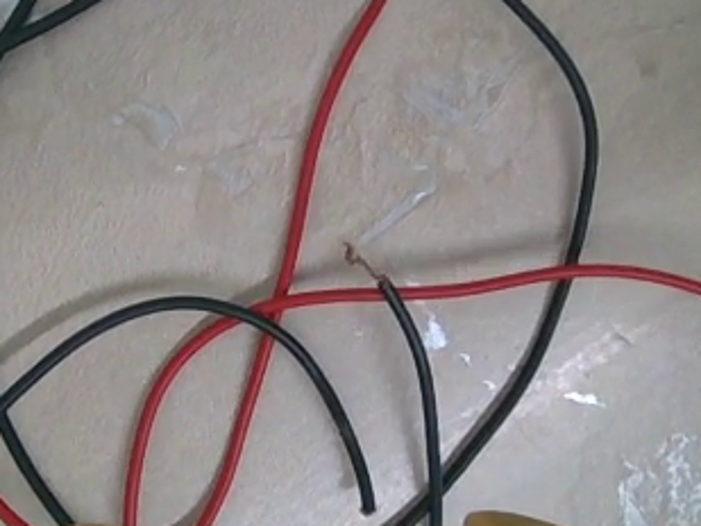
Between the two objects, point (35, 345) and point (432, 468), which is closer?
point (35, 345)

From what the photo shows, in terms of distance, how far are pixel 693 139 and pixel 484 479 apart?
105 millimetres

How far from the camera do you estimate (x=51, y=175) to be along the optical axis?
20.2 centimetres

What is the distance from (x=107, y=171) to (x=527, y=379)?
0.12 meters

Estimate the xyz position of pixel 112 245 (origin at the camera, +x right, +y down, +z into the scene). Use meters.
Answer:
(-0.057, -0.004, 0.206)

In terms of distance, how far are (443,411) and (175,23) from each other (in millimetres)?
117

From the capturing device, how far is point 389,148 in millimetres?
220

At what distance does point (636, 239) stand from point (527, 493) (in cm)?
7.2

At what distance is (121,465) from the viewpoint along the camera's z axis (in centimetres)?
21.1

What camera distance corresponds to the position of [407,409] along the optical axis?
0.746 feet

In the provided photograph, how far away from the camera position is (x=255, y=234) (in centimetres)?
21.4

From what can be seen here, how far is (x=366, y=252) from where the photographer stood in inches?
8.71

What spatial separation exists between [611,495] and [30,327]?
0.16m

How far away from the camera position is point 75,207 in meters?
0.20

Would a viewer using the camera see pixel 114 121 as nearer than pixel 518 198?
Yes

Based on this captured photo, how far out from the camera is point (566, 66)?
0.741 feet

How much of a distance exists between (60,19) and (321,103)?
0.06m

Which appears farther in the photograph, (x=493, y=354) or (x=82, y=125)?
(x=493, y=354)

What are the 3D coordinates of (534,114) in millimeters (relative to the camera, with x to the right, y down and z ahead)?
(46, -38, 229)

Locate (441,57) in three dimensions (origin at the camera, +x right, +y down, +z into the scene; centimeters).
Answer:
(2.2, -5.1, 22.2)

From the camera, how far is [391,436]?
0.23 metres
